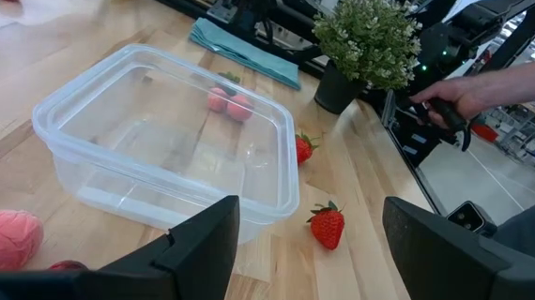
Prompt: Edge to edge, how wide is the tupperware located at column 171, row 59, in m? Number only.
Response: 0.175

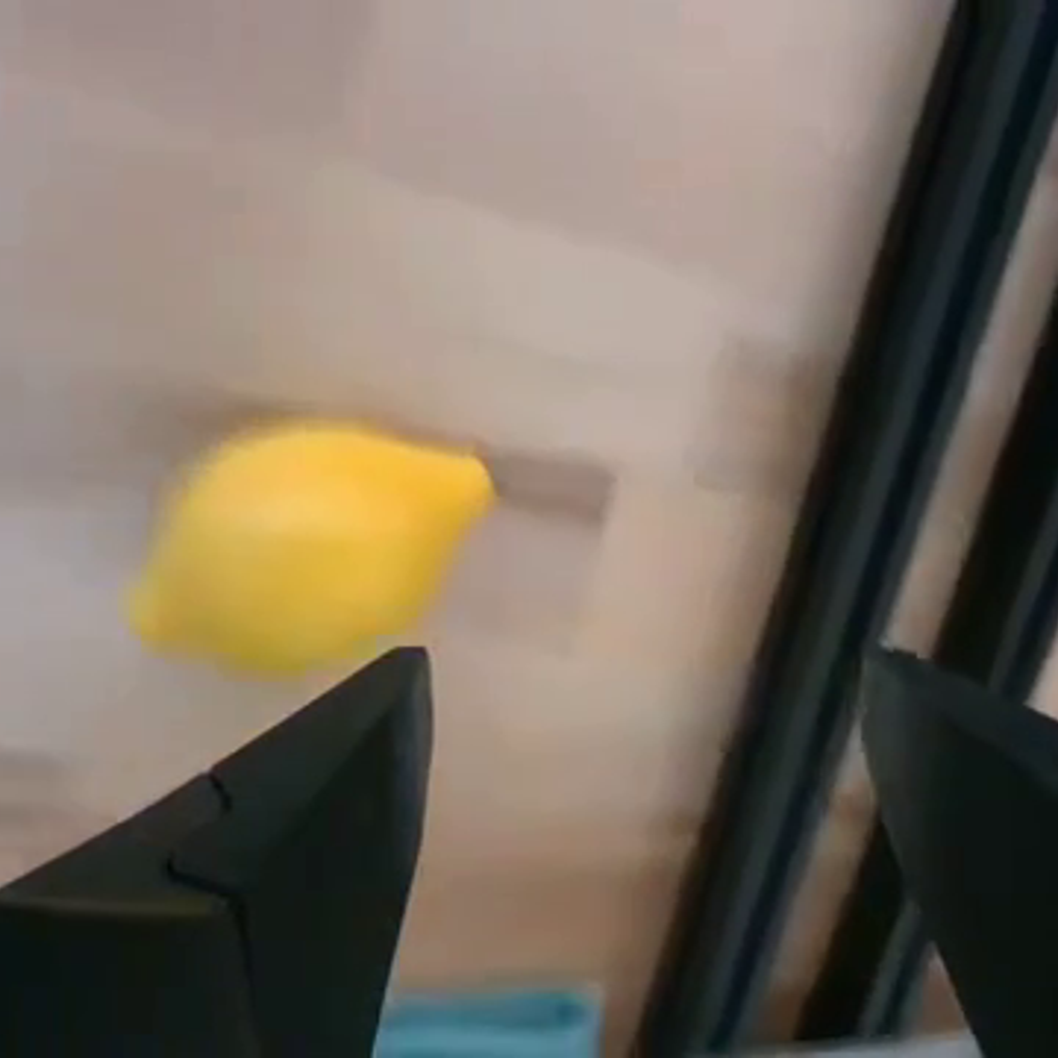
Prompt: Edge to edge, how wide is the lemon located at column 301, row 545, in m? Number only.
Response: 0.048

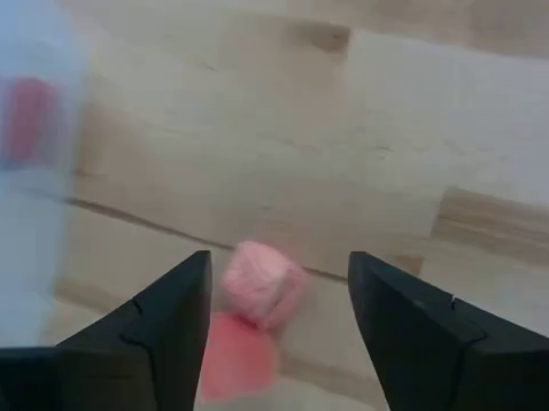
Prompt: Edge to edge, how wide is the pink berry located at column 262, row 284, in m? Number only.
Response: 0.030

